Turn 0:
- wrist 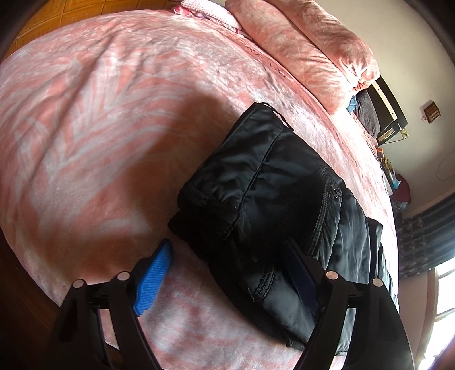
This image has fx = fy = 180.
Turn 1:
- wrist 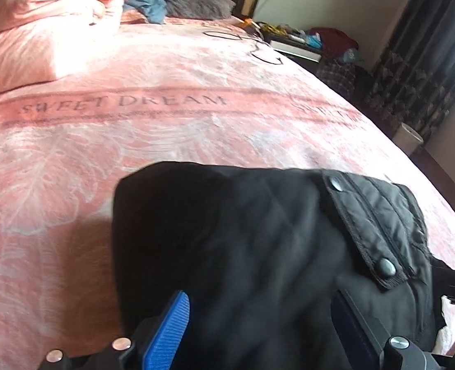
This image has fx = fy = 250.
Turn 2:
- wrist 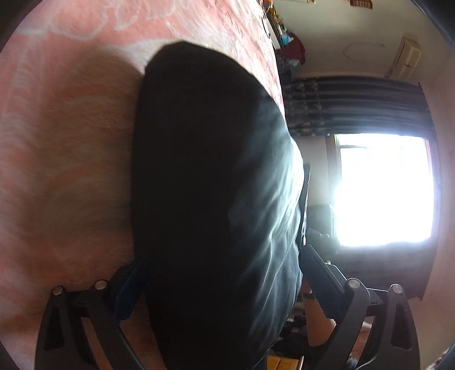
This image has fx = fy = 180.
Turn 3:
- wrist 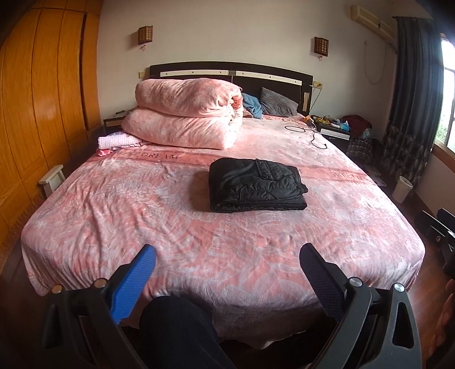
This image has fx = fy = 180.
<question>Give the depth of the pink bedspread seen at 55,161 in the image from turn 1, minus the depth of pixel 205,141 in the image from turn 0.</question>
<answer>12.1 centimeters</answer>
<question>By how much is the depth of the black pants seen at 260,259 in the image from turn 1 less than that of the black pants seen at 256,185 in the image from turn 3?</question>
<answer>37.6 centimeters</answer>
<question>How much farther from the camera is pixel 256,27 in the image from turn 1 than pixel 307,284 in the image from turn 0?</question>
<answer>125.4 centimeters</answer>
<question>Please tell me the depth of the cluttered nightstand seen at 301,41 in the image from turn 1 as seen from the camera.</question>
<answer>about 160.0 centimeters</answer>
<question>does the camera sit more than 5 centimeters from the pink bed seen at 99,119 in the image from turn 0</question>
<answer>yes</answer>
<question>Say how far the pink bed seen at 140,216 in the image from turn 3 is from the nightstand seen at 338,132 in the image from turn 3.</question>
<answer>about 215.1 centimeters</answer>
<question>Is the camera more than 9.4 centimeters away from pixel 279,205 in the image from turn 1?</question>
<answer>yes</answer>
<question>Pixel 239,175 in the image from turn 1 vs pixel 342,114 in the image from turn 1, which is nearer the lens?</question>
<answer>pixel 239,175 in the image from turn 1</answer>
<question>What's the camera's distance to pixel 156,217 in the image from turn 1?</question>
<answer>about 17.3 centimeters</answer>
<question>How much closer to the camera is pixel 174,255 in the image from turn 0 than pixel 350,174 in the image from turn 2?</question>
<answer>182.4 centimeters</answer>
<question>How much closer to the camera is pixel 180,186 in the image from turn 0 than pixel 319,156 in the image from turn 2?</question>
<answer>196.0 centimeters</answer>
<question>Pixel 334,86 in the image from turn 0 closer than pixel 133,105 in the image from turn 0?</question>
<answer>no</answer>
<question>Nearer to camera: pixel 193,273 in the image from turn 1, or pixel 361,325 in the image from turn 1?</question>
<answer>pixel 361,325 in the image from turn 1</answer>
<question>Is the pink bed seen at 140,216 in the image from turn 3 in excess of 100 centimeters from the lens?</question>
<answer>no</answer>
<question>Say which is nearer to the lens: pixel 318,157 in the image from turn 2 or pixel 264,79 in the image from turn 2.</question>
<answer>pixel 264,79 in the image from turn 2</answer>
